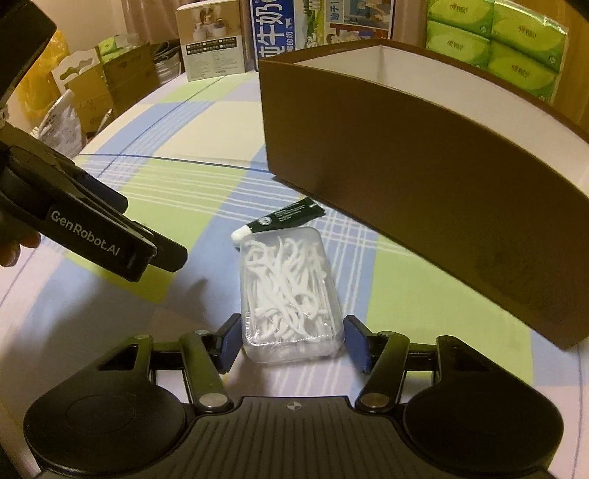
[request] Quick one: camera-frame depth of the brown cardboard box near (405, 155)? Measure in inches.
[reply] 6.2 inches
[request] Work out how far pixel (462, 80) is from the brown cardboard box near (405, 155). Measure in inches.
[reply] 9.6 inches
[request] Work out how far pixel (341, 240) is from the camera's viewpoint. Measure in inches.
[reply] 8.7 inches
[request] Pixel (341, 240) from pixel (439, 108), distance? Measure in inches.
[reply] 5.1 inches
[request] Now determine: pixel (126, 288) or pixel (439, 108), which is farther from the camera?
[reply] pixel (126, 288)
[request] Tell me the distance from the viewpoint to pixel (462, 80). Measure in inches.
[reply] 10.1 inches
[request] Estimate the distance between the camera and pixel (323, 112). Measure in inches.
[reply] 7.0 inches
